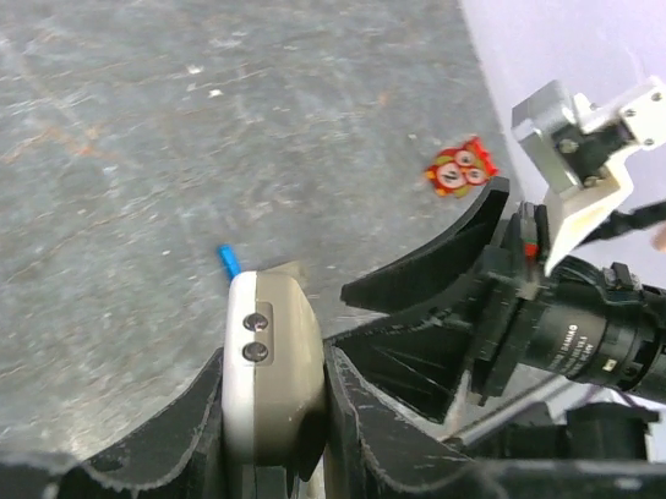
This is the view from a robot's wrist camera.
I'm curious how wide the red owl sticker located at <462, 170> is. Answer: Approx. 2.6 inches
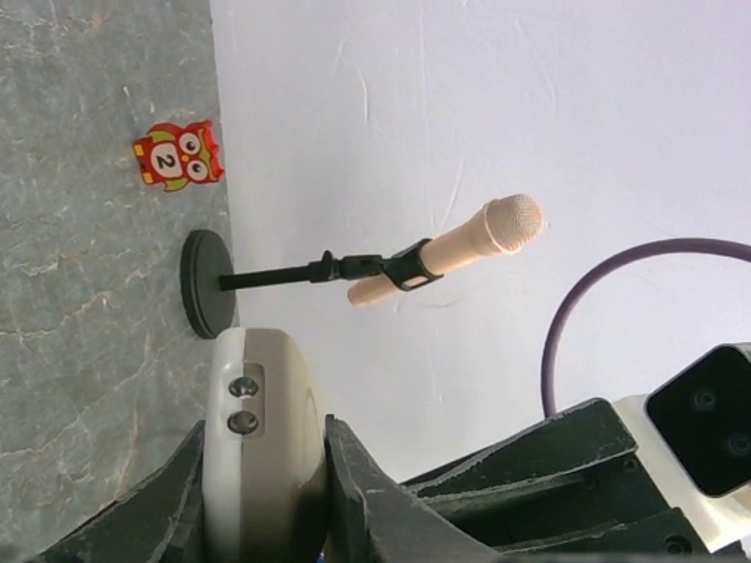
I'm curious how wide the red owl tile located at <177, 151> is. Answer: Approx. 2.7 inches
